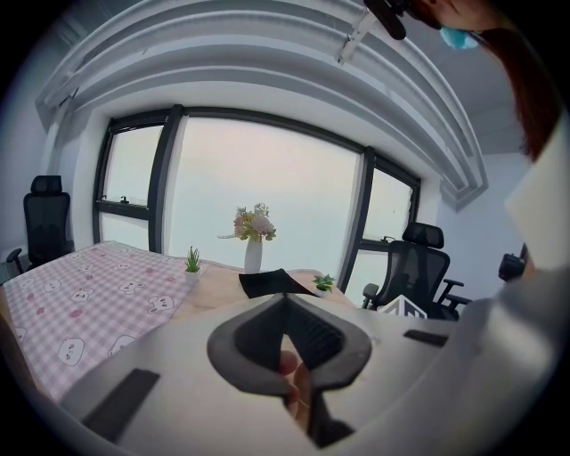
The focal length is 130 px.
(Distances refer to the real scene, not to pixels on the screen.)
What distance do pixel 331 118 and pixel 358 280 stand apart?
147.1 centimetres

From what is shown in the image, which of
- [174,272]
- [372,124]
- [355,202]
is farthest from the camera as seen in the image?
[355,202]

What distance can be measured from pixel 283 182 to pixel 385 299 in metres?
1.274

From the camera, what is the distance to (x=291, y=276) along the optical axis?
0.669m

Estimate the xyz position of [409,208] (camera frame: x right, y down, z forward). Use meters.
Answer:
(1.536, -0.231, 1.305)

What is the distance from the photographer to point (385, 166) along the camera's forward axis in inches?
42.78

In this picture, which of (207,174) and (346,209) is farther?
(346,209)

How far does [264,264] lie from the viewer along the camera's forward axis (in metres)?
1.092

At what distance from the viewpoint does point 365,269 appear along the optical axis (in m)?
1.238

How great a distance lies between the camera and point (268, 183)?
39.55 inches

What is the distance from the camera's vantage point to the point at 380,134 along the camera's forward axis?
2.574 ft

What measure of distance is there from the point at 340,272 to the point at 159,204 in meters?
1.676

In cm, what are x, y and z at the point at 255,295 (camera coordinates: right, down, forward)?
(-10.9, 25.0, 46.1)

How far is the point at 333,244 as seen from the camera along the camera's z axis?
46.34 inches

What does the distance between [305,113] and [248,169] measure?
59.5 cm

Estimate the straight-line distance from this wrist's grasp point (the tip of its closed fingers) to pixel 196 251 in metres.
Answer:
0.505

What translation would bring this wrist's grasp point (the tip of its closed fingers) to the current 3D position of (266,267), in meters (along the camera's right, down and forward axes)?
(-0.158, 0.284, 0.988)

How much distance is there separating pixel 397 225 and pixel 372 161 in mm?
810

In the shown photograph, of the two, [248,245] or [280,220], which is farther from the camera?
[280,220]

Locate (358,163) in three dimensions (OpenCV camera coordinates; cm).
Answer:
(69.0, -60.1, 109.9)

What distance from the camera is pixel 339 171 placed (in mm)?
1087

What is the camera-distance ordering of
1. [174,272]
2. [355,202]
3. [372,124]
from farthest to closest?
[355,202] → [372,124] → [174,272]

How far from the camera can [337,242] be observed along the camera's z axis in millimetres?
1184

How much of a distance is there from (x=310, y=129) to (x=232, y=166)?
26.88 inches

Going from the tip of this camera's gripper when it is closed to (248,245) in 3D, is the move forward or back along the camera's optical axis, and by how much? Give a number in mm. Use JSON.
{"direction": "forward", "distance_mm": 451}

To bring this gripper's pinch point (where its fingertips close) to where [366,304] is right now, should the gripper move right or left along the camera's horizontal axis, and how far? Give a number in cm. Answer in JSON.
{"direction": "right", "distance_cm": 56.7}

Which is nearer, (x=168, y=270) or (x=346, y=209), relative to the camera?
(x=168, y=270)
